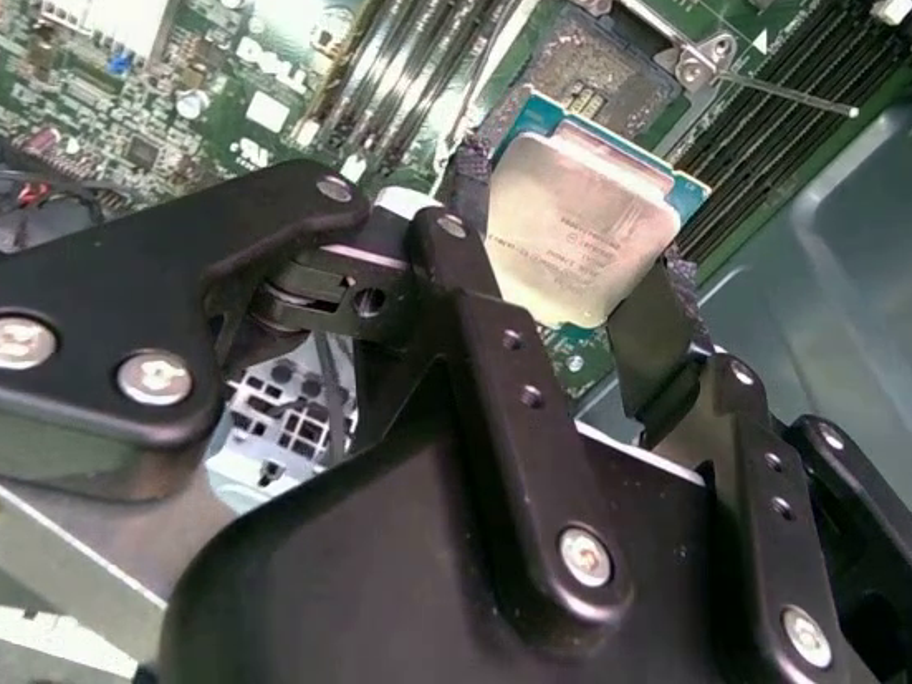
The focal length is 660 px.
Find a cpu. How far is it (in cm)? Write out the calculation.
Position in the image: (590, 202)
Edges: (489, 176), (648, 268)
Apparent size = √((648 - 489)² + (268 - 176)²) = 184 px
Real size ≈ 4.2 cm
Distance from the camera = focal length · real size / apparent size = 660 · 4.2 / 184 = 15.1 cm
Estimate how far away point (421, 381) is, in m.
0.09
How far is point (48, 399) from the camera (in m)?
0.05
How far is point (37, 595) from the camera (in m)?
0.06
